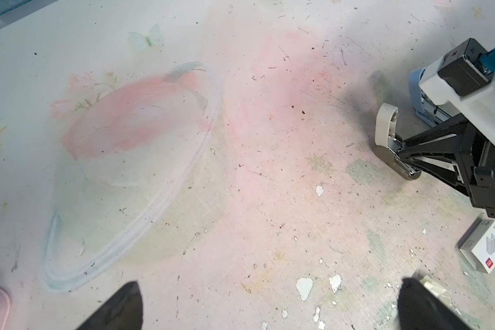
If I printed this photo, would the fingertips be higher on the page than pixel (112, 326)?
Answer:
yes
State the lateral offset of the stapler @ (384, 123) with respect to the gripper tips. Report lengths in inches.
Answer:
5.8 to the right
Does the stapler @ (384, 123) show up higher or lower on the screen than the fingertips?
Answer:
higher
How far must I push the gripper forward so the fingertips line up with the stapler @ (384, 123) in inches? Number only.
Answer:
9.7
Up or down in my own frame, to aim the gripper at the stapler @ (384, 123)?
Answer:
down
